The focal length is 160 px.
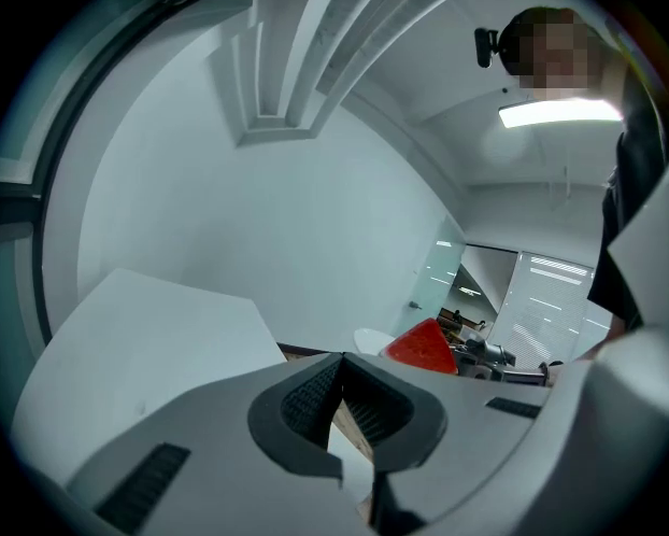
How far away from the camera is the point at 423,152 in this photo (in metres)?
1.899

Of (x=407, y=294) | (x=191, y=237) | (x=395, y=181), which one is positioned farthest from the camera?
(x=407, y=294)

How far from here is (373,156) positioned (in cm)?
148.3

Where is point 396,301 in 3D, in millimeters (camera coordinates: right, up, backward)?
(810, -445, -2021)

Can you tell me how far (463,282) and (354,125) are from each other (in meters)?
4.203

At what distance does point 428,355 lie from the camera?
158 millimetres

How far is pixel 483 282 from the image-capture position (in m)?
3.255

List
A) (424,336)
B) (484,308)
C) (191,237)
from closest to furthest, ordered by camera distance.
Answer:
(424,336) < (191,237) < (484,308)

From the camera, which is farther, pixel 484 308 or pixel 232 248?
pixel 484 308

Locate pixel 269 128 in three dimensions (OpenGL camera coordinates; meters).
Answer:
(-0.560, 1.188, -1.091)

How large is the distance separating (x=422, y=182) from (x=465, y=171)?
1.378 m

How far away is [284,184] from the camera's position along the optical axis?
125.5 centimetres

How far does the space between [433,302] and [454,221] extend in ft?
4.382

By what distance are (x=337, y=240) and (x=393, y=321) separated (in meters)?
1.369

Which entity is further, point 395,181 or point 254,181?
point 395,181

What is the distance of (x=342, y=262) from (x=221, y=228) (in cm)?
112.5

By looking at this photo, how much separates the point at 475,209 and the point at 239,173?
11.587 ft

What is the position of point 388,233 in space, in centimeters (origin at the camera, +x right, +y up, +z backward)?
(60.7, 39.5, -174.6)

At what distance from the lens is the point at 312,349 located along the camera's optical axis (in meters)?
1.716

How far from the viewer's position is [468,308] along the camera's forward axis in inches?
137.36

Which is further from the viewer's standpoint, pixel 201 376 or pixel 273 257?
pixel 273 257

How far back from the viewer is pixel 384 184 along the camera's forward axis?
5.249 feet

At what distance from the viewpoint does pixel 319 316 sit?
5.442ft
